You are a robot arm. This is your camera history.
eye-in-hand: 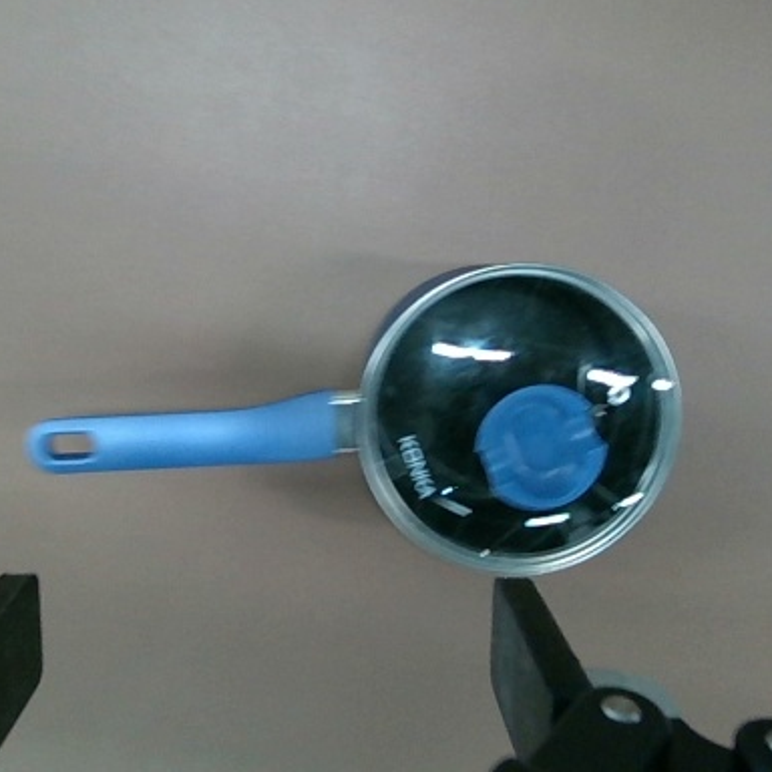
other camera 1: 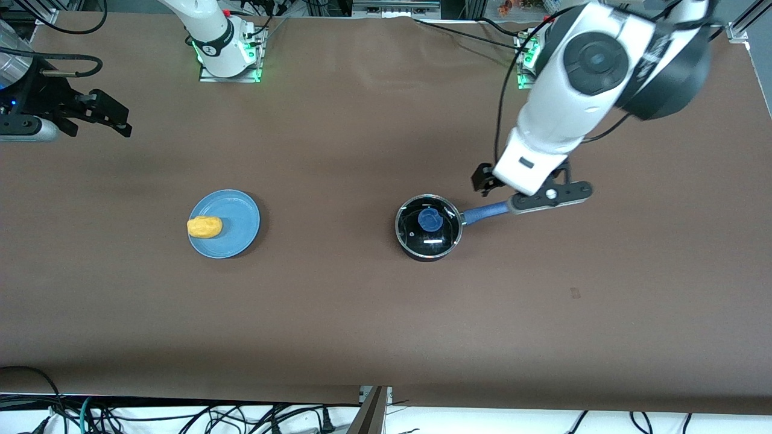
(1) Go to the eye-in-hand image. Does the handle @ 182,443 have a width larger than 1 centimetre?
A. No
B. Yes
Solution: B.
